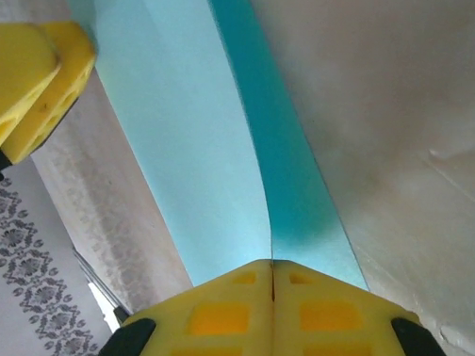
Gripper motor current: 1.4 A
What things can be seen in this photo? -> A folded sheet, gripper fingers, a wrinkled covering, a patterned surface with dark floral designs, and a thin dark and white object at the lower left.
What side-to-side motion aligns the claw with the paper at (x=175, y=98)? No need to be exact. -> Left 31 millimetres.
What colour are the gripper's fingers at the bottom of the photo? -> The gripper's fingers are yellow.
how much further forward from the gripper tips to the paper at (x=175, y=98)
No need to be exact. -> Roughly 47 millimetres.
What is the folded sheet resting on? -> A pale, wrinkled covering
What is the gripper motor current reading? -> 1.4 A
